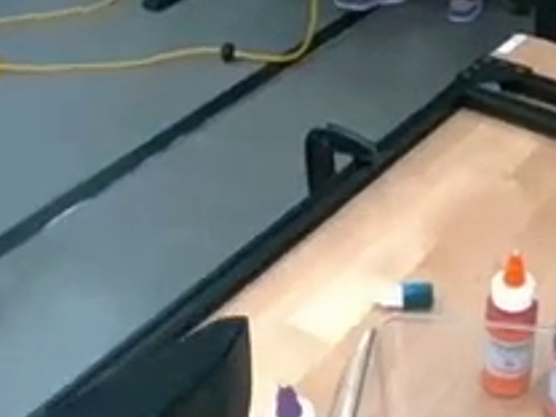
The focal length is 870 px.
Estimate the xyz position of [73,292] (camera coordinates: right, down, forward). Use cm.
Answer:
(-46.3, 19.4, 206.2)

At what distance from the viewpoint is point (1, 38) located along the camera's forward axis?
3.147 metres

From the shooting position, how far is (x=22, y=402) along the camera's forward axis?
1806 mm

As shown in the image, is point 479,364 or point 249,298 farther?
point 249,298

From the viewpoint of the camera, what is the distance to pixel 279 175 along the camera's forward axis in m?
2.370

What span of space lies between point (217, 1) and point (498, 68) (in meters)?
2.442

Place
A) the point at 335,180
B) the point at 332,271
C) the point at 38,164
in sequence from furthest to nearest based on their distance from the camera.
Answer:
the point at 38,164 → the point at 335,180 → the point at 332,271

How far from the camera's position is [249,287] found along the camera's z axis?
2.363 ft

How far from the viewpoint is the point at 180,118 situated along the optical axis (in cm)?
263.5

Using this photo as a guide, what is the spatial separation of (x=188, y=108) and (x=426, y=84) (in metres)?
0.735

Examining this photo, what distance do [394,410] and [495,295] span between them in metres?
0.115

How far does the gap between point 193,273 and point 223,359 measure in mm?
1998

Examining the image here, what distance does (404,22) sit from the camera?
9.844 feet

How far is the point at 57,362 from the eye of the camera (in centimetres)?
188.6

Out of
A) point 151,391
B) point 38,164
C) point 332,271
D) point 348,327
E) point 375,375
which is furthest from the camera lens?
point 38,164

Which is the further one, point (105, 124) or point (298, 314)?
point (105, 124)

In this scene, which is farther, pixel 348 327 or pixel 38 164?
pixel 38 164

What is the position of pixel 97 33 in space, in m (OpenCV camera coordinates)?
(-0.618, -0.609, 3.114)

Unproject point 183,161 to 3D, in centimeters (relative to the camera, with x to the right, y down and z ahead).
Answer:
(-25.6, -12.9, 245.3)

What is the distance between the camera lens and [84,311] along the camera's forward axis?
2009 millimetres

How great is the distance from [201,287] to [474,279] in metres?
0.221

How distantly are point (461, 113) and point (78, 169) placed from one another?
5.669 feet

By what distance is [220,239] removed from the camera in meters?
2.171
